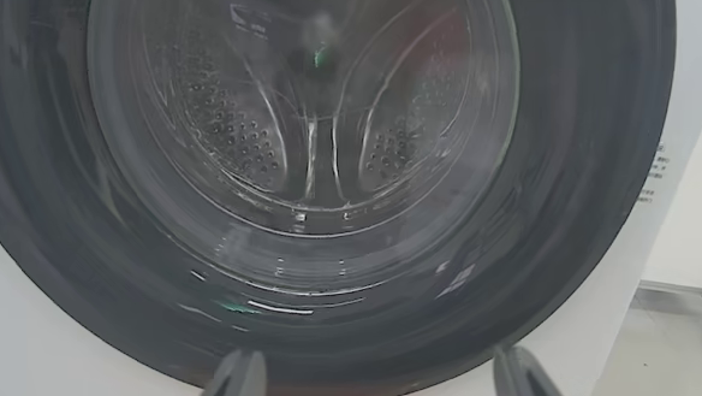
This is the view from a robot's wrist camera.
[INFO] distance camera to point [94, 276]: 39.1 centimeters.
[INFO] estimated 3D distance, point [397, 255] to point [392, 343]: 6.2 centimeters.
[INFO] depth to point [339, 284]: 41.8 centimeters.
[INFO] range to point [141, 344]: 40.3 centimeters.
